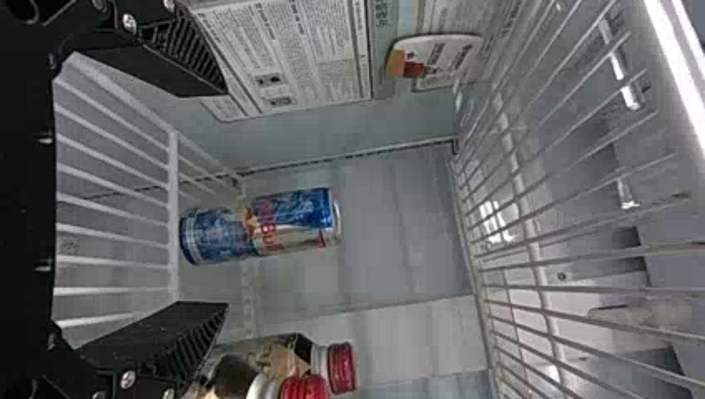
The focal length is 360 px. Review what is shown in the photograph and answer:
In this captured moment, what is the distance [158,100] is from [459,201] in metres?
0.334

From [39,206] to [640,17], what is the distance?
0.185 m

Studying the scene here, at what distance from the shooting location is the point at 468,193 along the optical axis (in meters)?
0.424

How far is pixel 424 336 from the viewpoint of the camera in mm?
418

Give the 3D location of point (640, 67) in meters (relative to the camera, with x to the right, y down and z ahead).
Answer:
(0.101, -0.047, 0.128)

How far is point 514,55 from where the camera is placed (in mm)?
252

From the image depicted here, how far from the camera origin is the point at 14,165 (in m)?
0.070

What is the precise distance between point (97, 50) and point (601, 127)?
0.525m

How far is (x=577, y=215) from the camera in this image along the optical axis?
0.429 meters

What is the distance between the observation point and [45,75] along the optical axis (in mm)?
76

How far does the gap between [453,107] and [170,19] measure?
0.955 feet

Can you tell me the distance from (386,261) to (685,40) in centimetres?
37.1

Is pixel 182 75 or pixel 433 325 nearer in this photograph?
pixel 182 75

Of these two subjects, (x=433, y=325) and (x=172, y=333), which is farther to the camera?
(x=433, y=325)

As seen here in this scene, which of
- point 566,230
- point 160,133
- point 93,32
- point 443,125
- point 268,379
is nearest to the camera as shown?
point 93,32

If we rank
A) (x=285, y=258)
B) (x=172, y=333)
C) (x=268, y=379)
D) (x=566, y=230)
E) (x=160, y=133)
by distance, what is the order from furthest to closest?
(x=285, y=258), (x=160, y=133), (x=566, y=230), (x=268, y=379), (x=172, y=333)

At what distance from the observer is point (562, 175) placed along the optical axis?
45.3 centimetres

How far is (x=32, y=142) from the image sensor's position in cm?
7.4

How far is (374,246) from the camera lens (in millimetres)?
462

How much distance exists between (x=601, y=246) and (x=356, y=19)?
39.8 cm

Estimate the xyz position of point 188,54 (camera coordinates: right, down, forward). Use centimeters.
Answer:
(-6.6, -5.6, 13.9)

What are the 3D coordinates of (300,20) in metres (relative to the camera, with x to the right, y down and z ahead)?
(-0.036, -0.111, 0.225)

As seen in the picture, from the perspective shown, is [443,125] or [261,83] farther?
[443,125]
